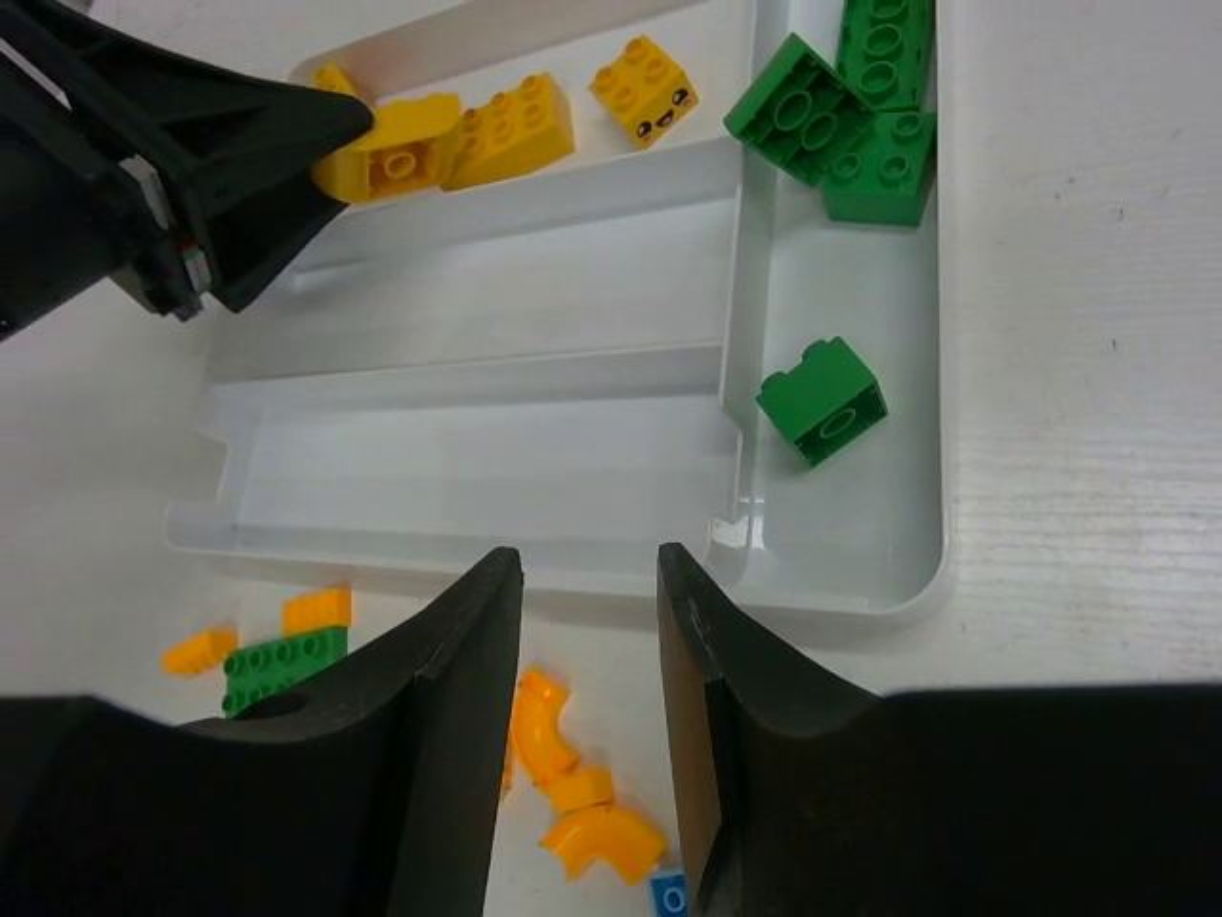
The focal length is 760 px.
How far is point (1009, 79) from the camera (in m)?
0.26
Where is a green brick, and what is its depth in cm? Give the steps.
Pixel: (821, 402)
Edge pixels: (781, 432), (866, 367)
Span in the image = sqrt((866 - 781)^2 + (432 - 367)^2) = 107 px
Real span ≈ 3.1 cm
Depth = focal length * real span / span in the image = 760 * 3.1 / 107 = 22.0 cm
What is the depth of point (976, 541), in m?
0.23
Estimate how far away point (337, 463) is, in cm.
35.1
